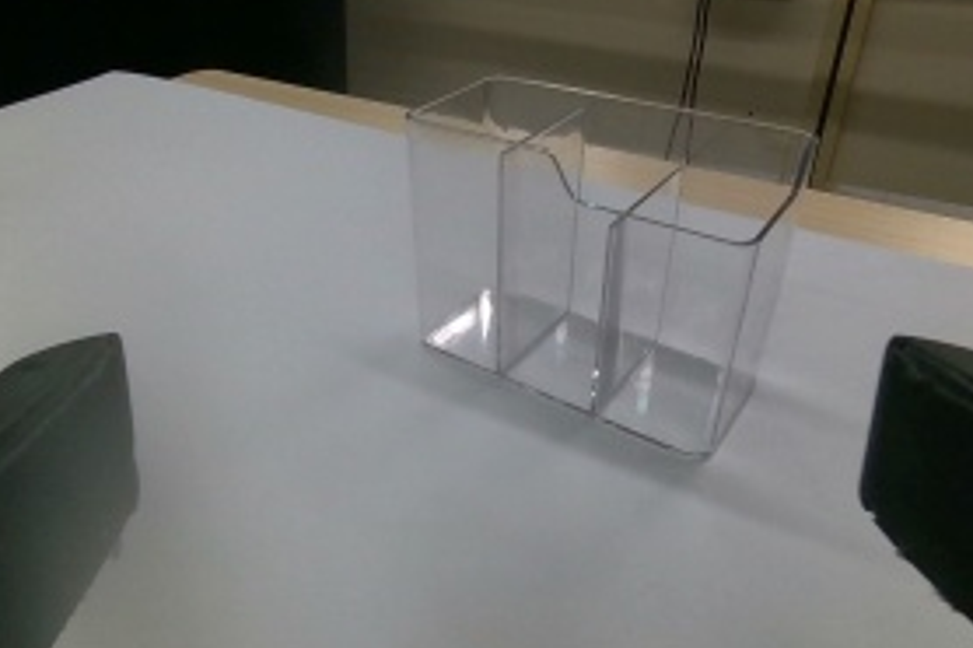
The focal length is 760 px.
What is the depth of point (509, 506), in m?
0.25
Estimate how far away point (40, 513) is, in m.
0.07
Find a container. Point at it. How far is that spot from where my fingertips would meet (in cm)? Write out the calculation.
Where the fingertips would meet: at (486, 354), depth ≈ 11.2 cm
Container: at (603, 260), depth ≈ 24.6 cm
Forward = object depth - fingertip depth = 24.6 - 11.2 = 13.4 cm
Right of the fingertips ≈ 4.8 cm
Down from the fingertips ≈ -2.2 cm
Straight-line distance = sqrt(forward^2 + right^2 + down^2) = sqrt(13.4^2 + 4.8^2 + (-2.2)^2) = 14.4 cm
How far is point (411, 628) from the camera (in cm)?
21.1
